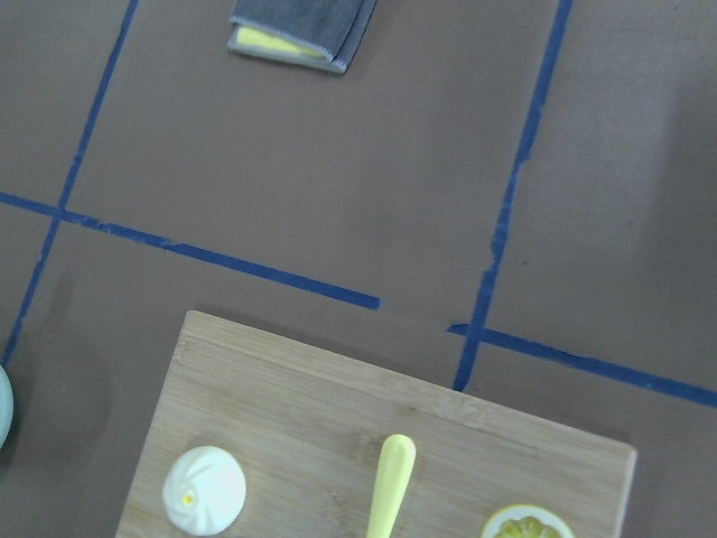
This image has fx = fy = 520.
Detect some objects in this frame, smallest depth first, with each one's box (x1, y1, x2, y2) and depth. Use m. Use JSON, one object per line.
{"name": "yellow-green handle utensil", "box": [366, 434, 416, 538], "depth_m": 0.342}
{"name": "wooden cutting board", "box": [118, 312, 636, 538], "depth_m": 0.371}
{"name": "folded gray cloth", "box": [229, 0, 375, 73], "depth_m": 0.431}
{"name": "light blue plate", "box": [0, 367, 13, 447], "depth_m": 0.432}

